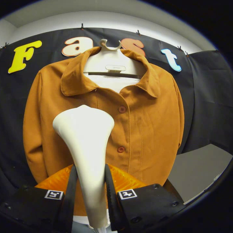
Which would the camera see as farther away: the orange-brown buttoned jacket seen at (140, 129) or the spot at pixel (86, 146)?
The orange-brown buttoned jacket seen at (140, 129).
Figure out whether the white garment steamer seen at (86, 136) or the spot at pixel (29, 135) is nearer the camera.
The white garment steamer seen at (86, 136).
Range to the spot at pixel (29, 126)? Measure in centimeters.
17 cm.
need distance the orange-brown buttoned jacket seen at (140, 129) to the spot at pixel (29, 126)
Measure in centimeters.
25 cm.
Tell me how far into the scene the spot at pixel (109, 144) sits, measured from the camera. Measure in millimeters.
216 mm.
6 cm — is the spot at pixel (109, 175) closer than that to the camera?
Nope.
